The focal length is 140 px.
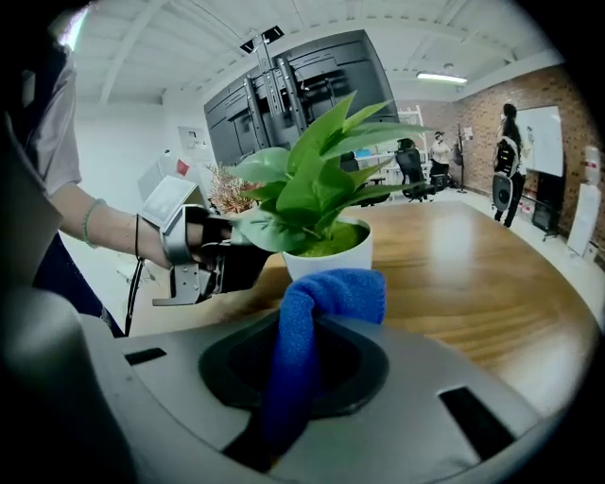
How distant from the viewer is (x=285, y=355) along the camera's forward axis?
0.243 ft

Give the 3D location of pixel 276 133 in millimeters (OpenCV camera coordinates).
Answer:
(-129, -556, 631)

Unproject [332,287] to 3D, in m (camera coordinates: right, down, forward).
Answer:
(0.022, 0.034, 0.099)

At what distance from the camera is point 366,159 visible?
8.569 feet

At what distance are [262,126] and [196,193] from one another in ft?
2.167

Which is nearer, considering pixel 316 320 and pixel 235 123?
pixel 316 320

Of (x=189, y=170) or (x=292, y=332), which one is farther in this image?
(x=189, y=170)

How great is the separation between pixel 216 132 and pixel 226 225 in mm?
1088

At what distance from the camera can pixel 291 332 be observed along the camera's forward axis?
0.267ft

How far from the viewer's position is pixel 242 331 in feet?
0.221

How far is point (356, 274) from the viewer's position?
0.105 meters

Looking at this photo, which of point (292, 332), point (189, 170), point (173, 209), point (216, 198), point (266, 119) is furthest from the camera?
point (189, 170)

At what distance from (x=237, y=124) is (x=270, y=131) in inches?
10.94

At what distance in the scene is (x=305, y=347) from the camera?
77mm

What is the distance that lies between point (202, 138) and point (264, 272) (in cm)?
250.2

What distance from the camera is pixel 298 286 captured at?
3.93 inches

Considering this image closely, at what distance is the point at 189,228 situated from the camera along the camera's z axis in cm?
12.4

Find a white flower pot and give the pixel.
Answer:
[331,257]

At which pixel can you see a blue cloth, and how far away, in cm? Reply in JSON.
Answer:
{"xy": [321, 302], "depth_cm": 9.7}
